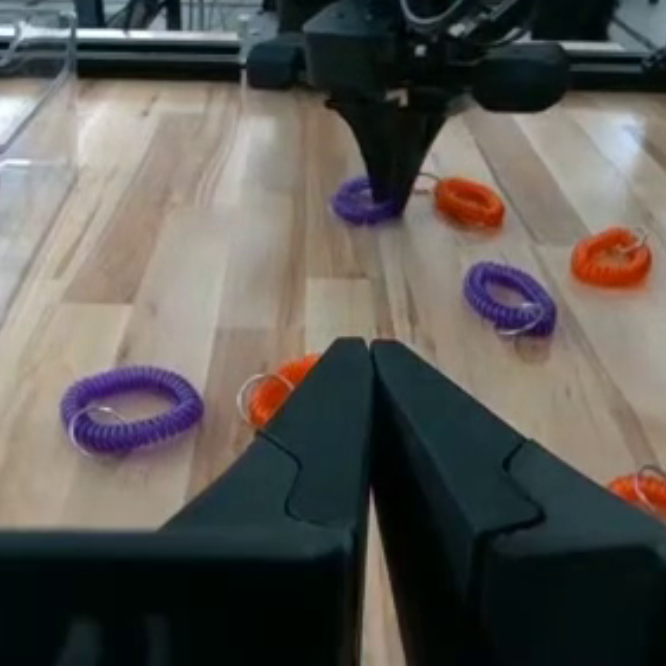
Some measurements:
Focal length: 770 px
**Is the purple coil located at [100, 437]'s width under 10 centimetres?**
yes

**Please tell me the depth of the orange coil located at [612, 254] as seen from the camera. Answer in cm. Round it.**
~43 centimetres

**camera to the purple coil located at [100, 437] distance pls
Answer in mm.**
~294 millimetres

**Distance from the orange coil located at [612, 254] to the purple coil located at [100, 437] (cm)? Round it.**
~30 centimetres

